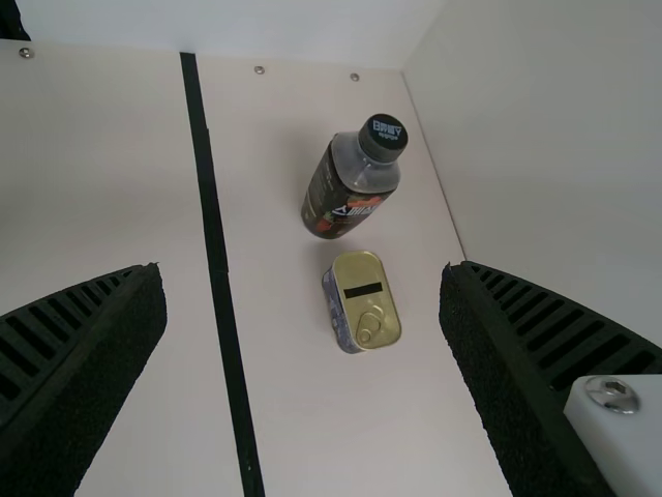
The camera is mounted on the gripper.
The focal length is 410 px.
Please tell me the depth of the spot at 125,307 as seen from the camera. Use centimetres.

Maybe 9.2 cm.

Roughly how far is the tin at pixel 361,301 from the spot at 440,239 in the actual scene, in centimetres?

It comes to 17.7 cm.

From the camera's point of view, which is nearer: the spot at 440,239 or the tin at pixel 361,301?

Pretty sure it's the tin at pixel 361,301.

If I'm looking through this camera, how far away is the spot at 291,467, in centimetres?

Maybe 37.1 cm.

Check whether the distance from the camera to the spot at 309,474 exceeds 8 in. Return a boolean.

true

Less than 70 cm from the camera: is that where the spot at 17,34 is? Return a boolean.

true

